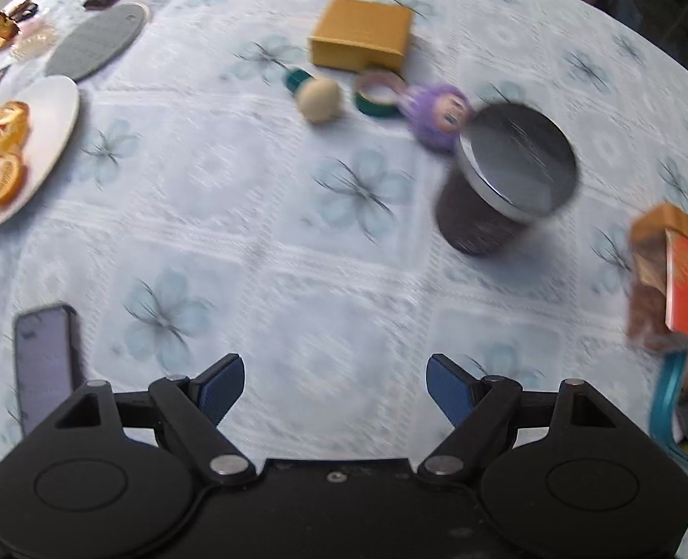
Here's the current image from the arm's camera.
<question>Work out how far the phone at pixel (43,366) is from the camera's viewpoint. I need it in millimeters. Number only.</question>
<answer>218</answer>
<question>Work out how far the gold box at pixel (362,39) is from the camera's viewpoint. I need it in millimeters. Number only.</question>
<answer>275</answer>
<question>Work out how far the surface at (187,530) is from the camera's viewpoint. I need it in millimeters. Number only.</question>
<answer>43</answer>
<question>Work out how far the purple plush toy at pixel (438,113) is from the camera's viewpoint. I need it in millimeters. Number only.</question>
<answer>258</answer>
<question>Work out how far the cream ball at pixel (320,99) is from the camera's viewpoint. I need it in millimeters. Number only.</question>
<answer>264</answer>
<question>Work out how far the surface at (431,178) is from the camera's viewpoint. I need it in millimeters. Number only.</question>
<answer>281</answer>
